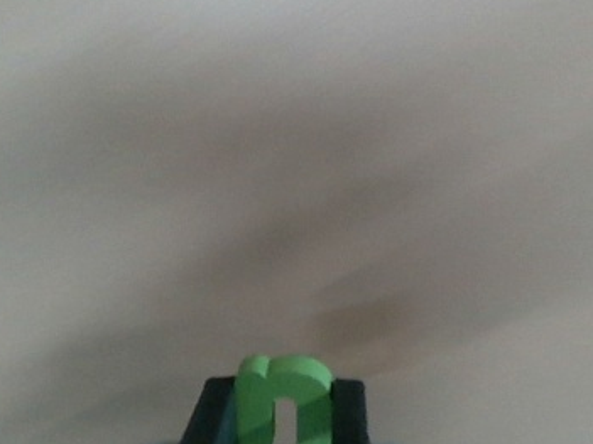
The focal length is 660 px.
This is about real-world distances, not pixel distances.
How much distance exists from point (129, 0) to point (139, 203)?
54mm

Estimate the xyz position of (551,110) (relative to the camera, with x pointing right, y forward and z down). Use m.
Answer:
(0.072, 0.180, -0.031)

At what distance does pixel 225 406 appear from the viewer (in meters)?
0.15

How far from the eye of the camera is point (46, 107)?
0.568ft

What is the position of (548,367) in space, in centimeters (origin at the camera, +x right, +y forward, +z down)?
(7.9, 20.3, 4.5)

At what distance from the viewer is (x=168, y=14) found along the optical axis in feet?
0.55

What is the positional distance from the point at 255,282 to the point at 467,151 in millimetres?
71

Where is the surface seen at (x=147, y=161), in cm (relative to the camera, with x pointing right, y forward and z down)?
(-4.0, 17.9, -1.7)

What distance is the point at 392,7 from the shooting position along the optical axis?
0.17 metres

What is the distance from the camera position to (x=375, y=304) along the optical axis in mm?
194

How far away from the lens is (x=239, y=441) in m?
0.16

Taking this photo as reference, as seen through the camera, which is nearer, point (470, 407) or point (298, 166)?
point (298, 166)

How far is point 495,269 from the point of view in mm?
193

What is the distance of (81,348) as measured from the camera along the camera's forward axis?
7.61 inches

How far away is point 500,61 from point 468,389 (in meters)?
0.10

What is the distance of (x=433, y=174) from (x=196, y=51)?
73 mm

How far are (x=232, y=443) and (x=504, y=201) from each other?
0.10 m

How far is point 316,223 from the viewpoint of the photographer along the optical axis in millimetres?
186

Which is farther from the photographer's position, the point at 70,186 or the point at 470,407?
the point at 470,407

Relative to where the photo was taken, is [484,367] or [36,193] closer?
[36,193]

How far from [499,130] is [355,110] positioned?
4.1 cm
